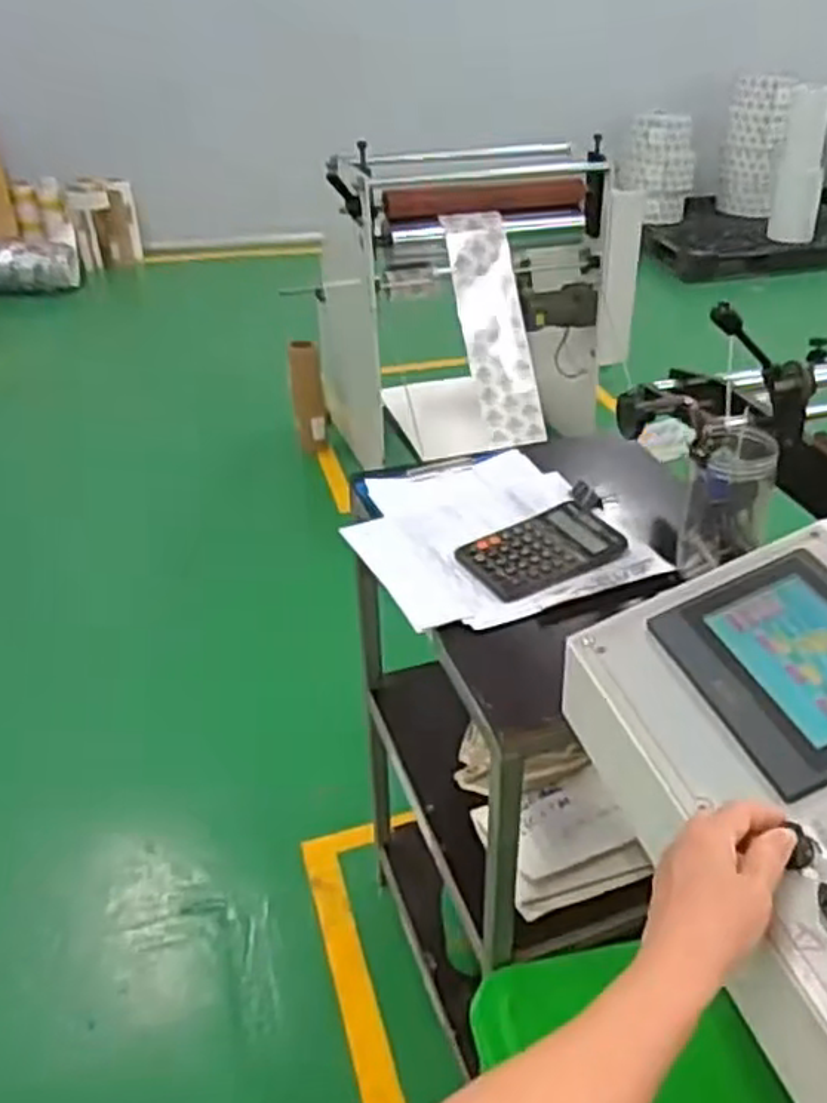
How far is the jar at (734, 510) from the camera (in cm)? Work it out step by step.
Opposite edges: (719, 424), (697, 576)
Actual size ≈ 16.7 cm
Apparent size = sqrt((719 - 697)^2 + (576 - 424)^2) = 154 px
Focal length ≈ 940 px
Depth = focal length * actual size / apparent size = 940 * 16.7 / 154 = 101.9 cm
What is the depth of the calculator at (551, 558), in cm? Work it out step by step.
Opposite edges: (477, 579), (608, 524)
Actual size ≈ 16.1 cm
Apparent size = sqrt((608 - 477)^2 + (579 - 524)^2) = 142 px
Depth = focal length * actual size / apparent size = 940 * 16.1 / 142 = 106.6 cm
